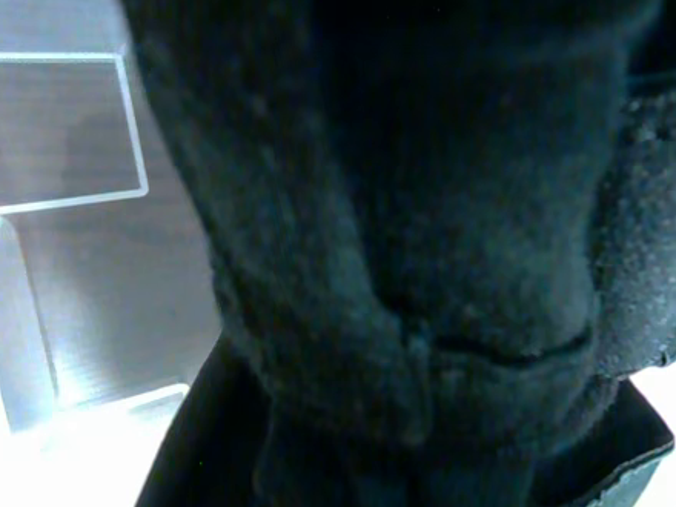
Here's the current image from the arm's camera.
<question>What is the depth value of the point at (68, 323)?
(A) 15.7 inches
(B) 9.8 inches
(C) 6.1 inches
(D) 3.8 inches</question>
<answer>B</answer>
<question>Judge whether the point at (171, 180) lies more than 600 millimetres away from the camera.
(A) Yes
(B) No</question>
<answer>B</answer>
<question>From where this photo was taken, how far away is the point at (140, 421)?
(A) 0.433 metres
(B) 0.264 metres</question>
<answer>B</answer>
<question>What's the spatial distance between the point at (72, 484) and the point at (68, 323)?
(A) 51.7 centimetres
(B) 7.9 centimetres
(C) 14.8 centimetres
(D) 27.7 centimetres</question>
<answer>B</answer>
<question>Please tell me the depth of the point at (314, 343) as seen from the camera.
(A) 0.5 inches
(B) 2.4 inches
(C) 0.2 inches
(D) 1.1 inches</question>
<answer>B</answer>
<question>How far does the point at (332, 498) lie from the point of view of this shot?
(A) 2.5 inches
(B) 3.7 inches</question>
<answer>A</answer>
